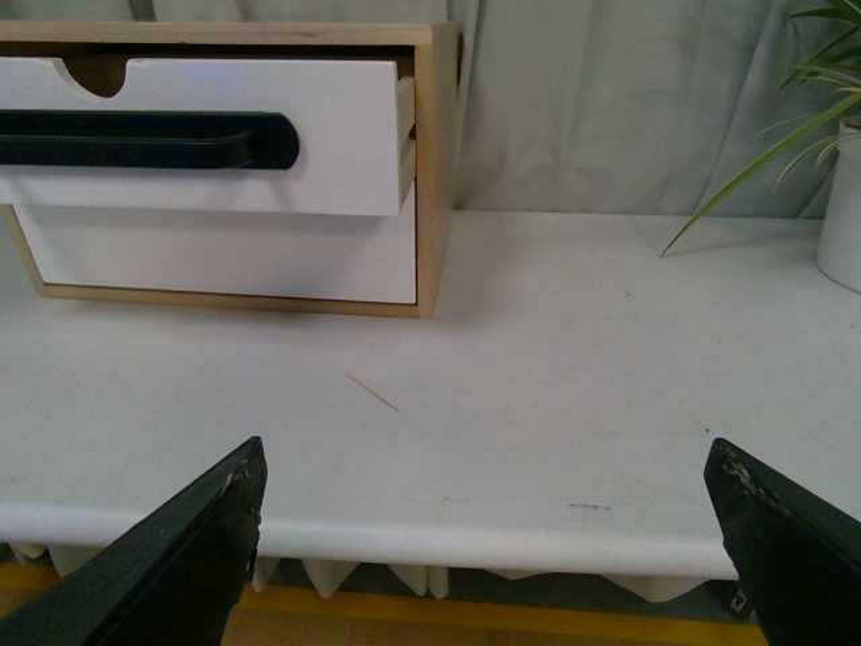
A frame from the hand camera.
is the drawer at (351,113) left of the jaws
yes
in the cam frame, jaws up or down toward the drawer at (351,113)
up
What is the forward (approach-axis) distance from the jaw tips to the drawer at (351,113) (m)?
0.213 m
